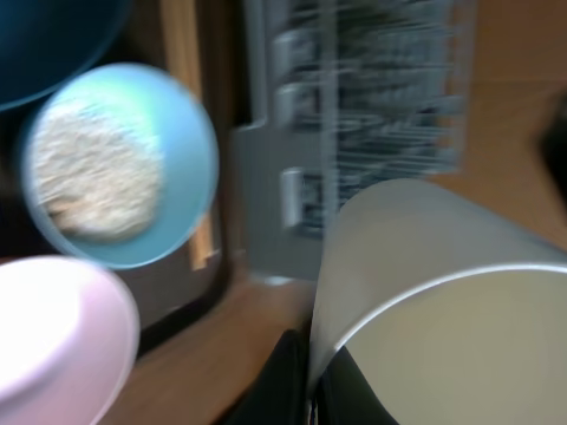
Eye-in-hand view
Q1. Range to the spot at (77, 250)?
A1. approx. 22.2 cm

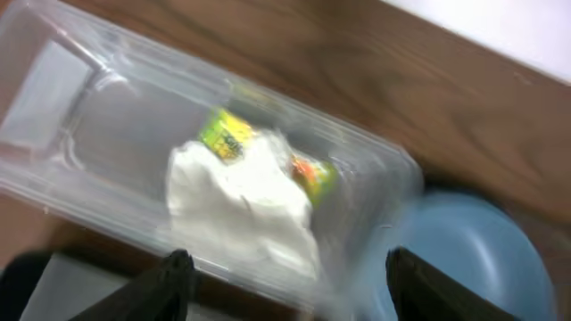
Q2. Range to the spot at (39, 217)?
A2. approx. 28.6 cm

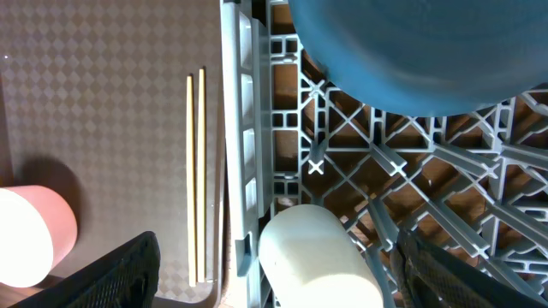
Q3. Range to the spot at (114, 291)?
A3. approx. 7.1 cm

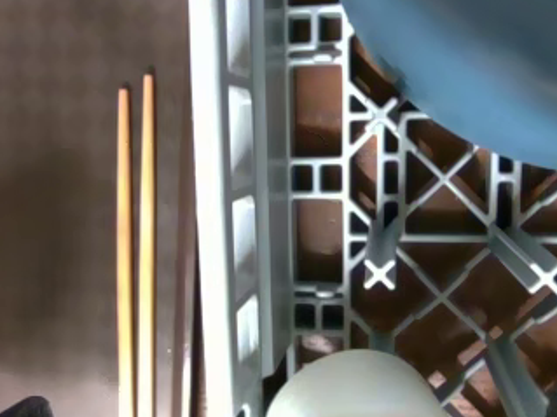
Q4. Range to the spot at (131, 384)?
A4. approx. 30.9 cm

